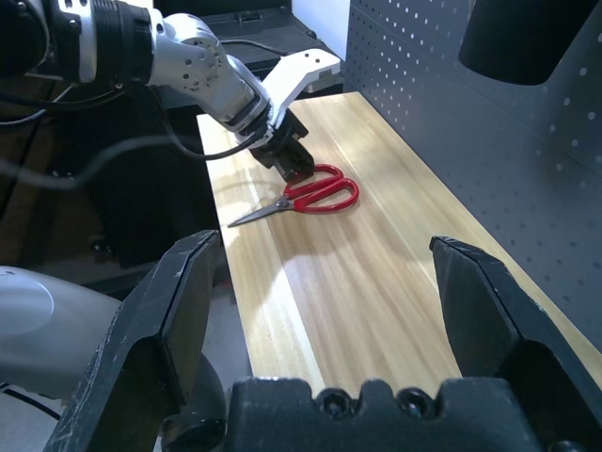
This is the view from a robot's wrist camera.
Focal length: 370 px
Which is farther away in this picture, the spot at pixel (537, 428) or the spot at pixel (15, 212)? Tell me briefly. The spot at pixel (15, 212) is deeper.
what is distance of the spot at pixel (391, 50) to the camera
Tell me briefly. The camera is 53 cm from the spot at pixel (391, 50).
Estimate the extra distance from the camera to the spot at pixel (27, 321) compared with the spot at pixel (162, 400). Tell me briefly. 20 cm.
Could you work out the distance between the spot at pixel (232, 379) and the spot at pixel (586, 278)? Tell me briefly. I get 78 cm.
